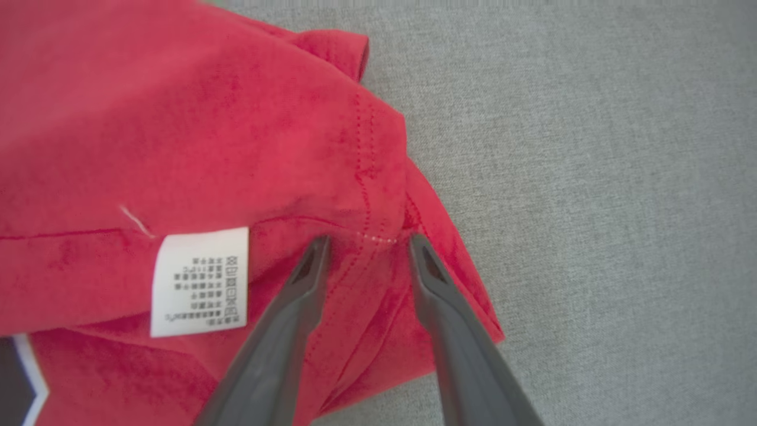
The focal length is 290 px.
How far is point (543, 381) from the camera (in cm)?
12.7
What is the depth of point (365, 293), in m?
0.115
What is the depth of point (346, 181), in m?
0.103
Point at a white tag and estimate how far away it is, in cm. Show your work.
Location: (199, 281)
Edges: (198, 333), (200, 234)
Size in the image = sqrt((200 - 198)^2 + (333 - 234)^2) = 99 px
Actual size: about 3.3 cm
Depth = focal length * actual size / size in the image = 290 * 3.3 / 99 = 9.7 cm
